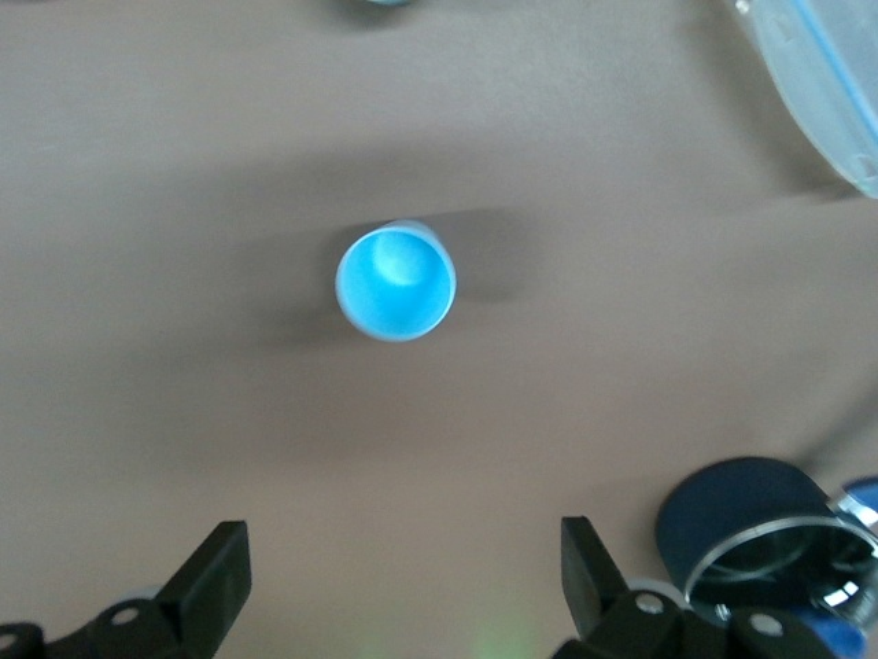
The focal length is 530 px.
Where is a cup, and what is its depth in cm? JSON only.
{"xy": [394, 278], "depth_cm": 43.0}
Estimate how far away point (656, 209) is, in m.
0.406
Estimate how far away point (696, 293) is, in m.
0.431
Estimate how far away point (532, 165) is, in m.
0.398
